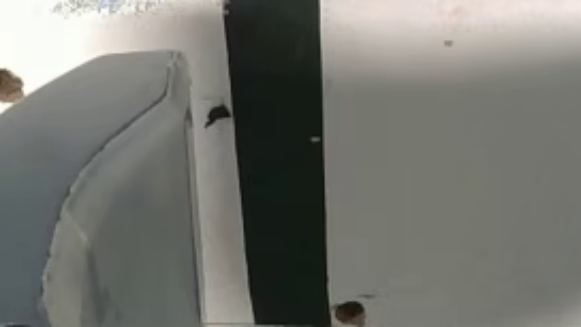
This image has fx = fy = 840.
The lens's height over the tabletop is 16.3 cm.
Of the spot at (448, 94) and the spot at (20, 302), the spot at (20, 302) is higher.
